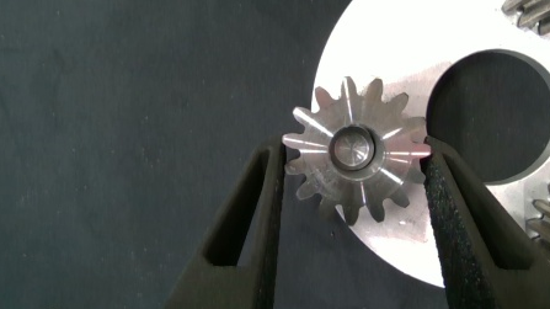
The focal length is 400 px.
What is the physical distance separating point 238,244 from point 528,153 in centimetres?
12.1

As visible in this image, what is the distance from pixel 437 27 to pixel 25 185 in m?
0.18

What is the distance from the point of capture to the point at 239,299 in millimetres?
71

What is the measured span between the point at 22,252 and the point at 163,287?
66 mm

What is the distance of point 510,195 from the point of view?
14.2 centimetres

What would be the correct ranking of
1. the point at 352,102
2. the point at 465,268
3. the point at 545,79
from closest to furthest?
the point at 465,268 < the point at 352,102 < the point at 545,79

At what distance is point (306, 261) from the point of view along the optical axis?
0.17 meters

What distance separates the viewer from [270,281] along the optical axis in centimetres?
8.6

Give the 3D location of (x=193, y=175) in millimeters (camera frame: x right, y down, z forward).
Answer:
(-33, 9, 172)

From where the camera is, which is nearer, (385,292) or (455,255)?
(455,255)

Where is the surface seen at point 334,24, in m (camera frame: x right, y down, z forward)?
(0.023, -0.051, 0.155)

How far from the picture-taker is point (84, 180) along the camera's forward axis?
0.18 metres

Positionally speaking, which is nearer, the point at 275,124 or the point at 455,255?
the point at 455,255

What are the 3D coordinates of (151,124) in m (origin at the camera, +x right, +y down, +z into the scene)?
(-0.050, -0.012, 0.172)

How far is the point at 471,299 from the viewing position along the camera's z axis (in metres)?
0.08

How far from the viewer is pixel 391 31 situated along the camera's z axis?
0.476 feet

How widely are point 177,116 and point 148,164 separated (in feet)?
0.08

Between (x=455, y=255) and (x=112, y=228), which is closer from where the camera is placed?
(x=455, y=255)

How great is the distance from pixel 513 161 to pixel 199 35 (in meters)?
0.13

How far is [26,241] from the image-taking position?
189 mm

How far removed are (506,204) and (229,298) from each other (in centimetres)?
12.0

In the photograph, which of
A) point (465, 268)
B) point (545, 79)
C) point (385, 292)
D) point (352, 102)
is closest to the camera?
point (465, 268)

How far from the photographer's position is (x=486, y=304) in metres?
0.07
